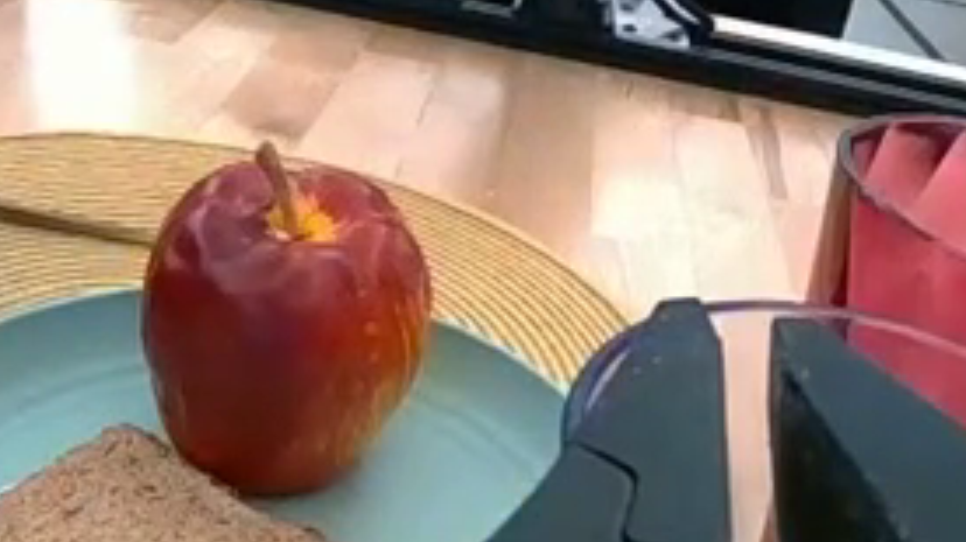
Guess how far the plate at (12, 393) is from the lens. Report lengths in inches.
11.4in
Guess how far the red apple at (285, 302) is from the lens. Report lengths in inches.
10.8in
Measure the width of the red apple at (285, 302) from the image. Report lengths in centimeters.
7.0cm
